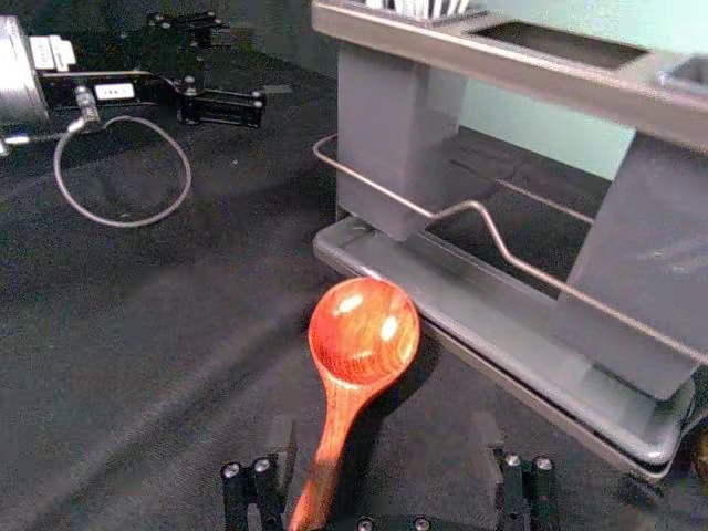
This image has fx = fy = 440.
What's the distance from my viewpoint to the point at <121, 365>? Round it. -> 25 centimeters.
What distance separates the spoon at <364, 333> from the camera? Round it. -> 24 centimeters.
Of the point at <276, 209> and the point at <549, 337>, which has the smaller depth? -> The point at <549, 337>.
